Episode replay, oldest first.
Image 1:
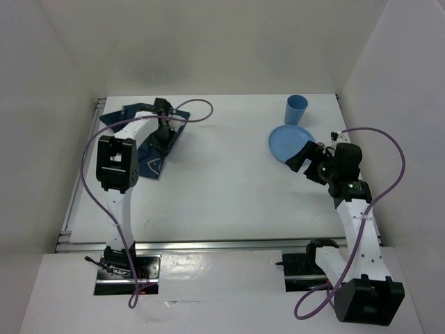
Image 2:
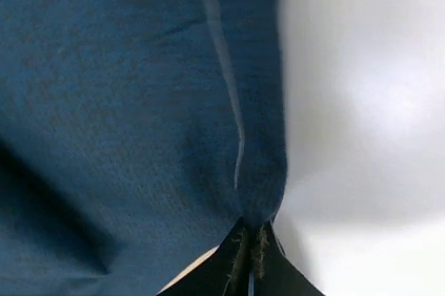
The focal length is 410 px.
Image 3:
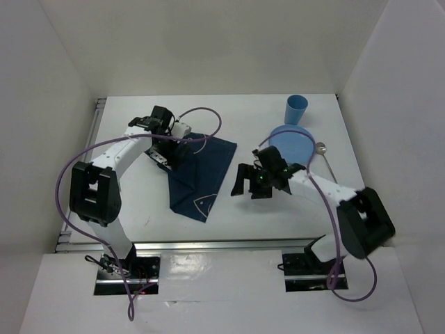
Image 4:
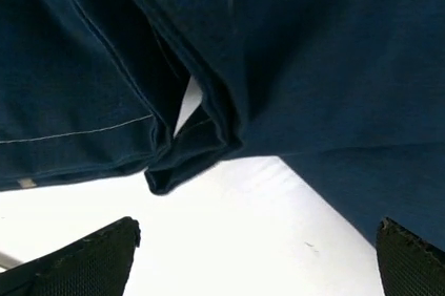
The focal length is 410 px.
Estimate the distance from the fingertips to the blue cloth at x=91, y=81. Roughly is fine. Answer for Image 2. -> 0.07 m
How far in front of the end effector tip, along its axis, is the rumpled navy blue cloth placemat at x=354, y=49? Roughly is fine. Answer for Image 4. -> 0.09 m
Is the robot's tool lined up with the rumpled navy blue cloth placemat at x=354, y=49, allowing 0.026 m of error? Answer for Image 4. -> no
